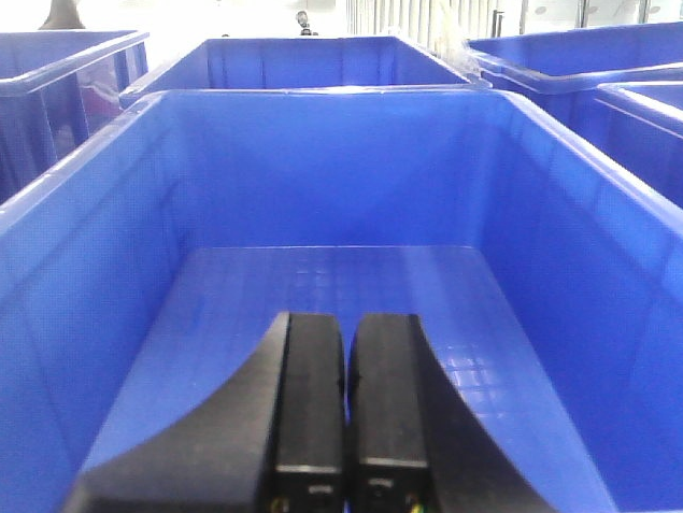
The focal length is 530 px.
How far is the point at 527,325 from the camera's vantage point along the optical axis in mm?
414

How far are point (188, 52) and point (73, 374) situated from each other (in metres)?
0.575

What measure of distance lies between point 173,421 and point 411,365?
299mm

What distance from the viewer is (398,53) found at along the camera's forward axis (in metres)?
0.832

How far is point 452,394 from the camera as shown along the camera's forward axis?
94mm

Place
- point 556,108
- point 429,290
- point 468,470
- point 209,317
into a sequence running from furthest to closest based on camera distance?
point 556,108 → point 429,290 → point 209,317 → point 468,470

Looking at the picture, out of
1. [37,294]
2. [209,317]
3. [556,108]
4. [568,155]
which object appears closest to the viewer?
[37,294]

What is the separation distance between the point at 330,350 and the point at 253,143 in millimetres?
416

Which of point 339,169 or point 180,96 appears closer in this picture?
point 180,96

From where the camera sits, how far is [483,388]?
0.370 meters

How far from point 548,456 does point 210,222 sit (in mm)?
356

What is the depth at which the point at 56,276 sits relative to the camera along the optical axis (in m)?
0.275

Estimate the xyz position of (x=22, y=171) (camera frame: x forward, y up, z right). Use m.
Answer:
(0.574, 0.093, -0.349)

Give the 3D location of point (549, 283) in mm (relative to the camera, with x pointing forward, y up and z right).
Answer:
(378, -19, 145)

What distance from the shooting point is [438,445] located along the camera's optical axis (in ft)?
0.263

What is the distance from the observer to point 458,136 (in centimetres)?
49.3

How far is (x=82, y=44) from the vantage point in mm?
939

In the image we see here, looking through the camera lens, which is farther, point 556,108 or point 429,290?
point 556,108

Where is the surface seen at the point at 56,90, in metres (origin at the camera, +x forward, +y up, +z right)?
(0.617, 0.196, -0.337)

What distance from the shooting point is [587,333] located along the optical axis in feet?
1.062

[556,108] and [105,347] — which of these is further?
[556,108]

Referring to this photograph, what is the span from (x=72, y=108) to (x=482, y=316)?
1.837 feet

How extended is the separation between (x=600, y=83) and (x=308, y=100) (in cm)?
31.0
